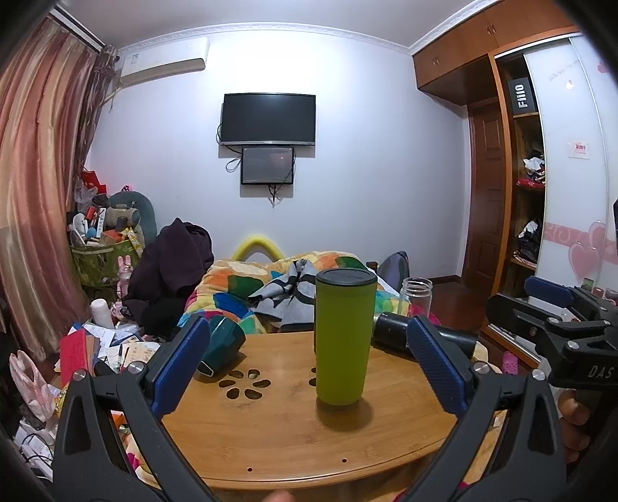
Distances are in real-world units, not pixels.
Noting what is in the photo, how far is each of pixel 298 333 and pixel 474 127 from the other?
276.8 centimetres

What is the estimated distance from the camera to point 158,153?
5.159 ft

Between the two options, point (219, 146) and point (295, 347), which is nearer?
point (295, 347)

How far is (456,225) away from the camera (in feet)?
7.459

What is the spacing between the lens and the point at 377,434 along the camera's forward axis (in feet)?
0.690

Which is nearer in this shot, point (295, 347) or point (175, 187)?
point (295, 347)

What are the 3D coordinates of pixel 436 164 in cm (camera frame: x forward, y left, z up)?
(206.6, -129.2, 87.0)

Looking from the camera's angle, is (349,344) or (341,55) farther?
(341,55)

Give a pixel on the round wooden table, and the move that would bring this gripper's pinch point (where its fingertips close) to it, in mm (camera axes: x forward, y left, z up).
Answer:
(270, 432), offset (88, 47, -183)

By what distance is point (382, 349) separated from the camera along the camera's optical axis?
40.2 cm

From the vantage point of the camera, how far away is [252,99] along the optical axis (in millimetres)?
1579

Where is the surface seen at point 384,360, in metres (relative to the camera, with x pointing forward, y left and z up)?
(0.368, -0.131, -0.193)

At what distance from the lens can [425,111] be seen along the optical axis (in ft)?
6.295

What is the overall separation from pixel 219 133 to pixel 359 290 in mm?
1838

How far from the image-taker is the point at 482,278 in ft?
6.602

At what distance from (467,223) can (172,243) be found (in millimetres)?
2725

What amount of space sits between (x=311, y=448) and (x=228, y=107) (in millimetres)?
2019

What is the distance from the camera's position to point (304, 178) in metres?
1.871
